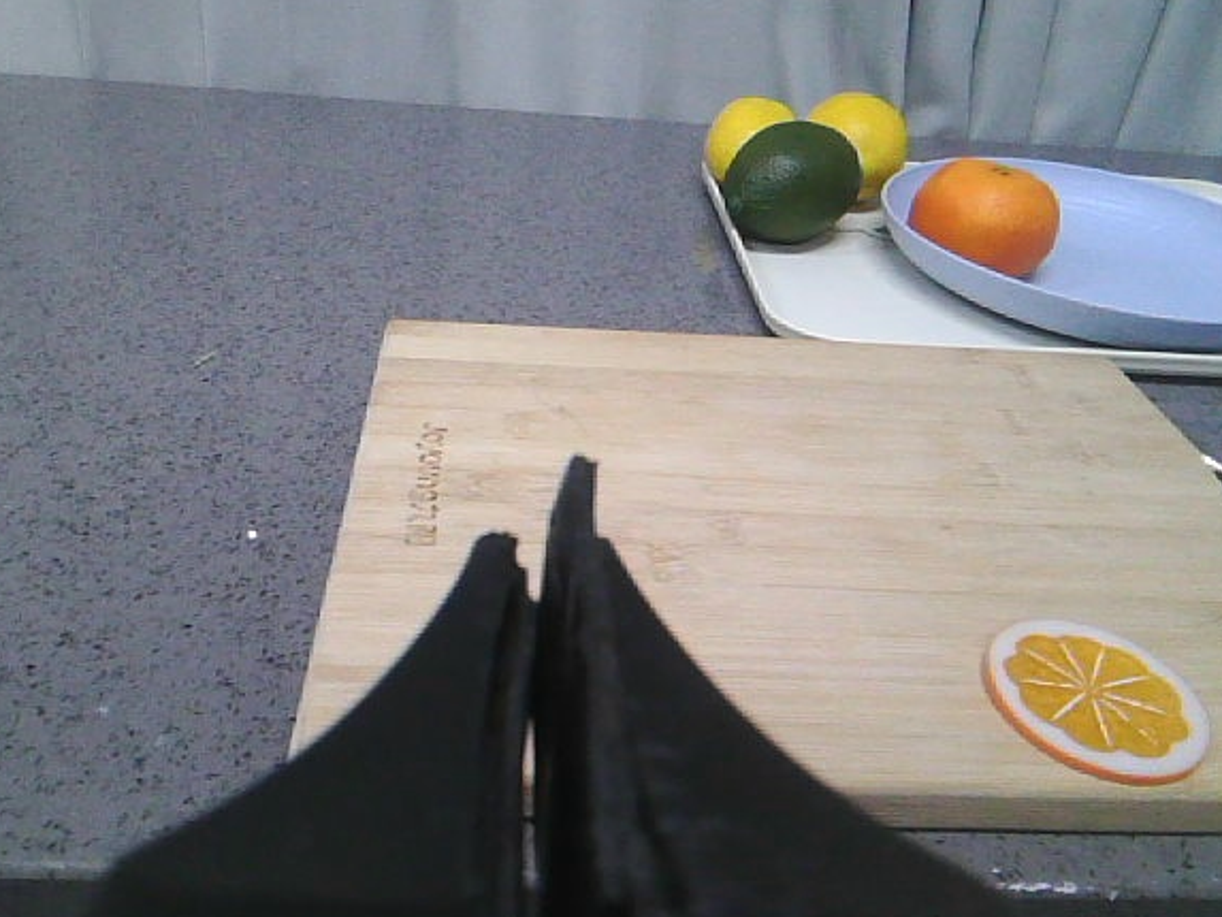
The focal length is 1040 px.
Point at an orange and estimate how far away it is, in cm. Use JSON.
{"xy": [982, 207], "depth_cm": 54.1}
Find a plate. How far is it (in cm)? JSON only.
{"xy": [1137, 271], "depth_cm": 61.6}
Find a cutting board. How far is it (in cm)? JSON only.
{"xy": [834, 515], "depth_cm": 36.4}
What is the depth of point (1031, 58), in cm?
79.8
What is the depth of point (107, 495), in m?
0.370
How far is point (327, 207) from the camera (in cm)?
61.5
